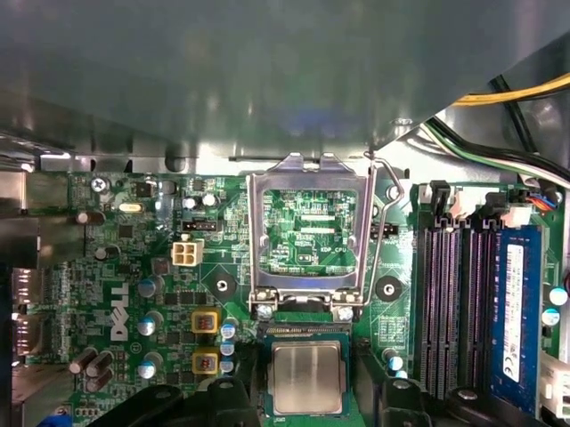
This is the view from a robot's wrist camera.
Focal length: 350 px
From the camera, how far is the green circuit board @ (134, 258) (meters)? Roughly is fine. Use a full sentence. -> Along the camera's viewing axis, the green circuit board @ (134, 258) is 0.16 metres out.
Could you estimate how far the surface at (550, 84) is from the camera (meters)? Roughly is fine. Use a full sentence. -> The depth of the surface at (550, 84) is 0.12 metres.
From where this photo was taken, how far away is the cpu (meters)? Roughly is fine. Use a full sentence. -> Measured from the camera, the cpu is 0.15 metres away.
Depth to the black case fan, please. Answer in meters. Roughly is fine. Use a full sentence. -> There isn't a black case fan in this view.
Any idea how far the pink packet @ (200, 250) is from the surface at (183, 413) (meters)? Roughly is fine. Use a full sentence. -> There isn't a pink packet in this view.
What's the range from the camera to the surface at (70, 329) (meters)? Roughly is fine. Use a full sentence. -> The range from the camera to the surface at (70, 329) is 0.16 metres.
